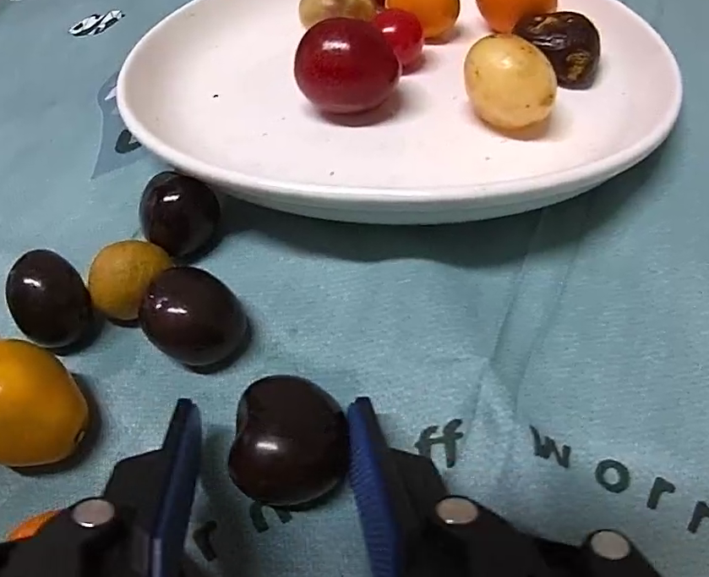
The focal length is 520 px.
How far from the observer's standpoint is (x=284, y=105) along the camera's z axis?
222 mm

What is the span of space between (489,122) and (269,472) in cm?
15.4

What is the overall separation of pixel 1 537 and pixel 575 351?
0.560 ft

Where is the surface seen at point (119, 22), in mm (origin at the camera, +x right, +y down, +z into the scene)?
(-177, -210, 337)

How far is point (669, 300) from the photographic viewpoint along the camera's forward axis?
139 mm

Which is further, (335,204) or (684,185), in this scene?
(684,185)

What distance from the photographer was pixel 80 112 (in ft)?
0.813

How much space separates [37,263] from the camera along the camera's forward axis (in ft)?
0.462

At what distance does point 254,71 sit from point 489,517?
237 millimetres

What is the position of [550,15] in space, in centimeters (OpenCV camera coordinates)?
(10.0, -13.0, 21.5)

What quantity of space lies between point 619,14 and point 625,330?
0.182m

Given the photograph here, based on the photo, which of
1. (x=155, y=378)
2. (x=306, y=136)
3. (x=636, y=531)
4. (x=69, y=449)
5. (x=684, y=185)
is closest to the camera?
(x=636, y=531)

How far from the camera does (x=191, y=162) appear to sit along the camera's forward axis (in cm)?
15.1

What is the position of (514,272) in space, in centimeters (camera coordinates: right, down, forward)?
(5.0, -0.5, 15.6)

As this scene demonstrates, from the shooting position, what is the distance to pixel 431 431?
0.125 metres

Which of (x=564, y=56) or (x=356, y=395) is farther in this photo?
(x=564, y=56)

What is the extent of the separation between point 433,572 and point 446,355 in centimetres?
7.4

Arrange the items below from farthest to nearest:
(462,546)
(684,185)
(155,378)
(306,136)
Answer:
(306,136), (684,185), (155,378), (462,546)

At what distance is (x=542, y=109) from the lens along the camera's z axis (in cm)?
17.8

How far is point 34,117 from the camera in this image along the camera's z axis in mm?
257

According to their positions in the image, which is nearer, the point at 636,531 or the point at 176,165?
the point at 636,531

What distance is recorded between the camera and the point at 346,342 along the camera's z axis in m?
0.146

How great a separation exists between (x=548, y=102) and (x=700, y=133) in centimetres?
7.3
